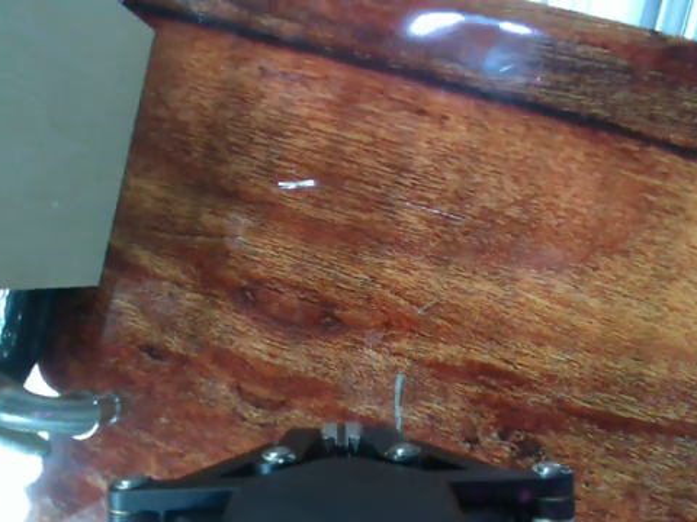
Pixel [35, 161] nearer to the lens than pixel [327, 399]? Yes.
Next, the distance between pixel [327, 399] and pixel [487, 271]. Close to 12.4cm.
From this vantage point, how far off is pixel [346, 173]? Depth: 40.1cm.
